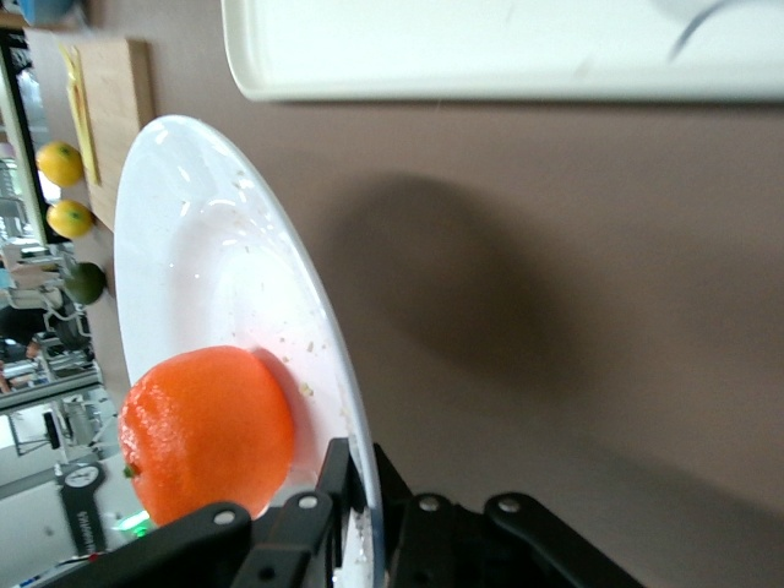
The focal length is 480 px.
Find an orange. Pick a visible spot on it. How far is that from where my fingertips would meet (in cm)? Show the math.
Where the fingertips would meet: at (363, 468), depth ≈ 16.4 cm
Orange: at (205, 423), depth ≈ 17.6 cm
Forward = object depth − fingertip depth = 17.6 − 16.4 = 1.2 cm
Right of the fingertips ≈ -6.0 cm
Down from the fingertips ≈ -1.2 cm
Total distance = √(forward² + right² + down²) = √(1.2² + (-6.0)² + (-1.2)²) = 6.2 cm
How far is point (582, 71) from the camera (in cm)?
13.7
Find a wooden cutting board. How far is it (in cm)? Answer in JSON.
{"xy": [115, 66], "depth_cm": 45.2}
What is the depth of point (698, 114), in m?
0.121
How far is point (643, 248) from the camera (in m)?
0.138
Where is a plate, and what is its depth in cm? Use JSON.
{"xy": [213, 266], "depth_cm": 21.9}
